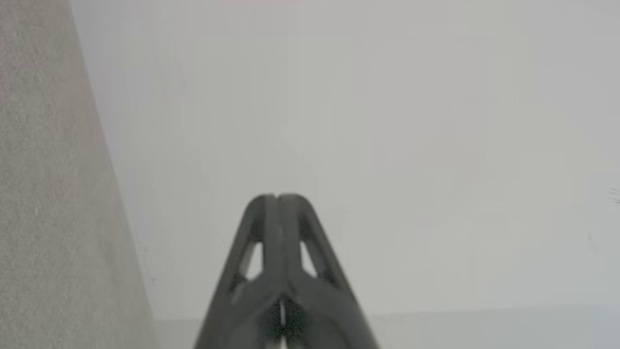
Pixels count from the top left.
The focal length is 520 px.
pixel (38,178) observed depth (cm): 30
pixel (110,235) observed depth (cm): 42
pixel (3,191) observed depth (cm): 27
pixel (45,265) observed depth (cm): 31
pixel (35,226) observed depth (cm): 30
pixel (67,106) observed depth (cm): 35
